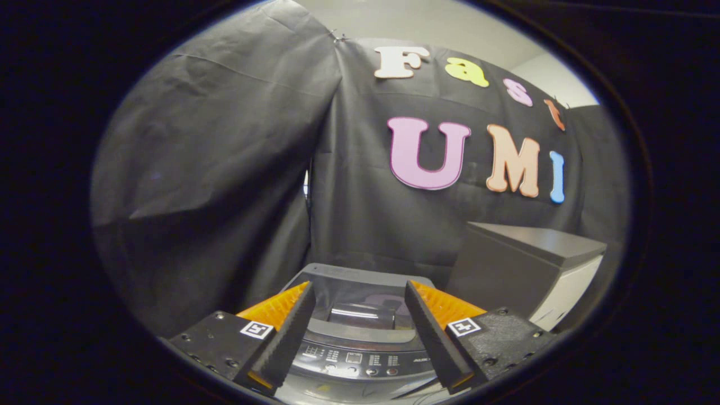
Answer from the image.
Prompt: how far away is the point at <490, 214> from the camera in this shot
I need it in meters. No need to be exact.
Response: About 0.49 m

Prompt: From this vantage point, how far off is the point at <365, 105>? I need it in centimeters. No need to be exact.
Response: About 50 cm

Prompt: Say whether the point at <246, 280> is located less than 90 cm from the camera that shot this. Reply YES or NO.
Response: YES

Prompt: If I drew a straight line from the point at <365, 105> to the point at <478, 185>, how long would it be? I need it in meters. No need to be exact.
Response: About 0.45 m

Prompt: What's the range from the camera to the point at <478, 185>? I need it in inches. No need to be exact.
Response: About 19 in

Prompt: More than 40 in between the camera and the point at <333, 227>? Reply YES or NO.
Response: NO

